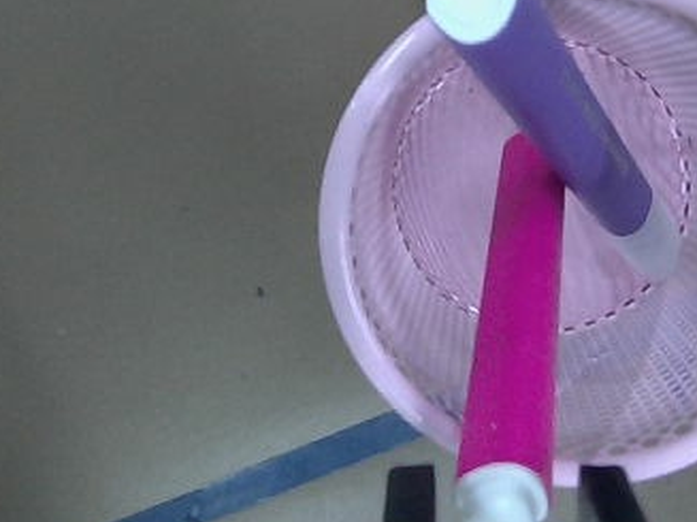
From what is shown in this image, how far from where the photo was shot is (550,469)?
6.19 inches

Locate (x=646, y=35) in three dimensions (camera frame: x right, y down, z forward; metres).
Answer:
(0.060, -0.046, 0.194)

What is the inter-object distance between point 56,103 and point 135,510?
116 millimetres

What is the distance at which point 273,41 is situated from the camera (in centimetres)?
26.6

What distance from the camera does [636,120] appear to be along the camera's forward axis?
25.5cm

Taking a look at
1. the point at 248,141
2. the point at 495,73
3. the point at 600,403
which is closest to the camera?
the point at 495,73

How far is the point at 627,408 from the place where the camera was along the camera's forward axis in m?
0.19

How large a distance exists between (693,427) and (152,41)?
17.5cm

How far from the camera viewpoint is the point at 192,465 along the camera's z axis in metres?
0.29

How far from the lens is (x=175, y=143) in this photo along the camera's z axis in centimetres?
27.4

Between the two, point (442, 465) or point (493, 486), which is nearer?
point (493, 486)

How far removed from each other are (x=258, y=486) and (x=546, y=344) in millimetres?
136

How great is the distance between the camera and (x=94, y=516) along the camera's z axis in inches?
11.48

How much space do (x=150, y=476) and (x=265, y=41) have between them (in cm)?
12.5

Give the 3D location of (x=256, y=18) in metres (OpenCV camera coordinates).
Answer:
(-0.025, -0.066, 0.266)

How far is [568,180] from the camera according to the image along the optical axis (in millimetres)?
192

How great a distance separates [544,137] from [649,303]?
0.09 meters

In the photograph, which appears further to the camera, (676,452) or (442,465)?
(442,465)

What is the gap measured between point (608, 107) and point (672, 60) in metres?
0.05

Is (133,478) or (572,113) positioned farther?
(133,478)

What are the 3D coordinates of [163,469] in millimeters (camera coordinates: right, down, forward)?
(-51, 58, 288)

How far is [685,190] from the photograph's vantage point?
0.25 metres

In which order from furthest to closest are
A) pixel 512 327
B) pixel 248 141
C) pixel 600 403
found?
pixel 248 141 → pixel 600 403 → pixel 512 327
